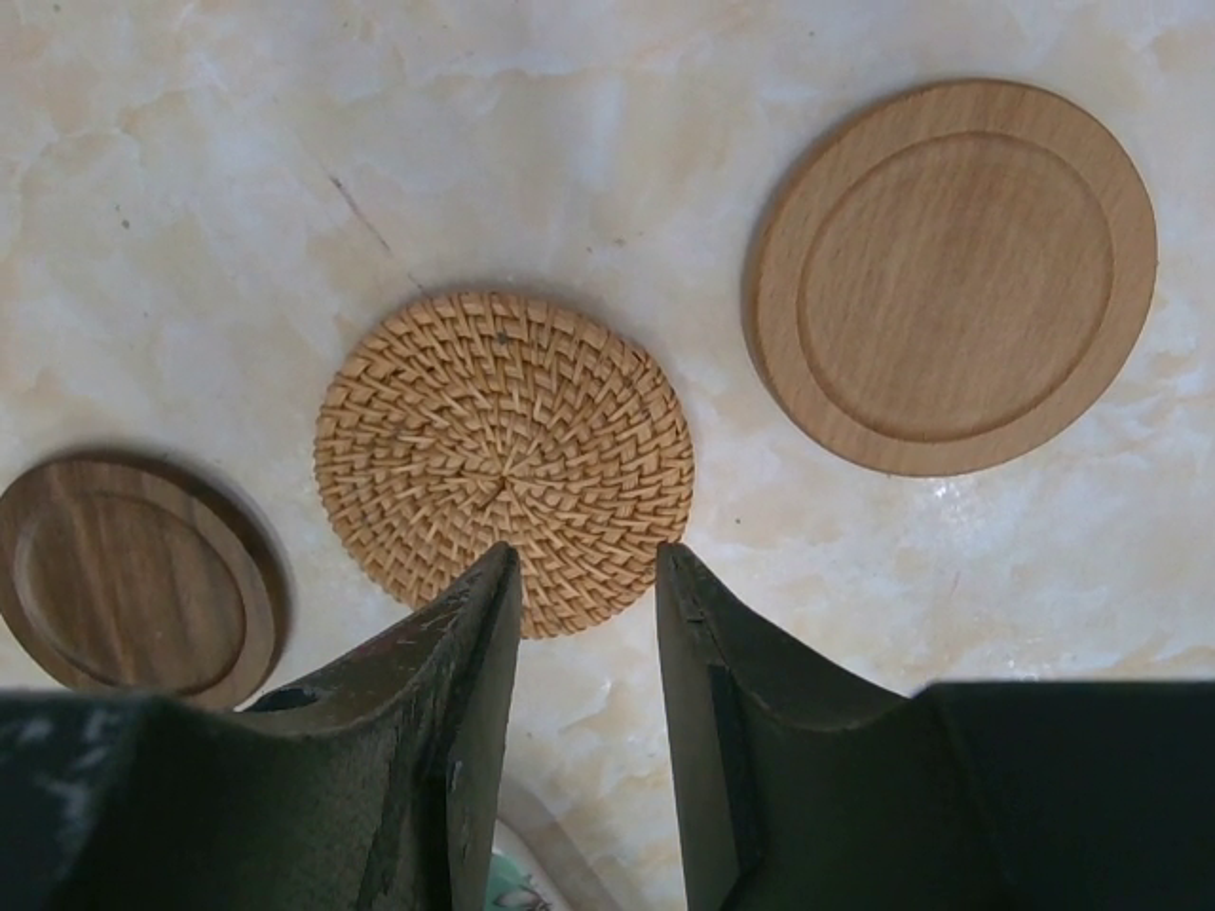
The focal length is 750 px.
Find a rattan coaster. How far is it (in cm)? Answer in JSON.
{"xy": [486, 418], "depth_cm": 19.0}
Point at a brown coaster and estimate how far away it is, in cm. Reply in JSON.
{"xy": [955, 260], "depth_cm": 16.7}
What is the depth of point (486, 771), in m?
0.108
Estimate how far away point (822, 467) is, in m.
0.193
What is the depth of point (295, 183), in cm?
17.8
